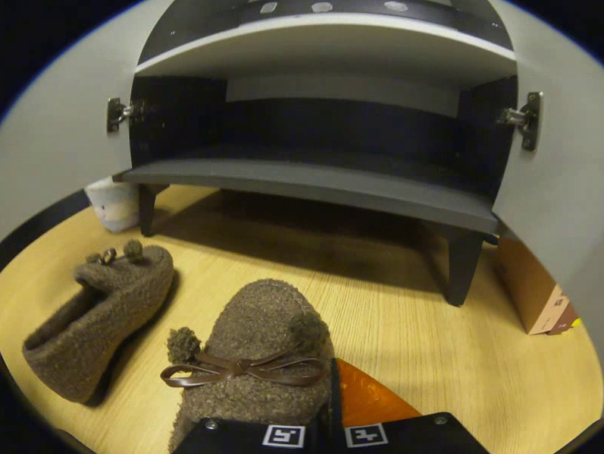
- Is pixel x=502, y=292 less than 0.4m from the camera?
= Yes.
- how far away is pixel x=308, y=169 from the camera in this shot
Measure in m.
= 0.265
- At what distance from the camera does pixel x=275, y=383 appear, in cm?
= 9.3
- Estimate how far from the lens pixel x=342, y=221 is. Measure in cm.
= 38.4
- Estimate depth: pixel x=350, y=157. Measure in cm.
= 34.3
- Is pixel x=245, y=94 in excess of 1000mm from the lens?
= No.
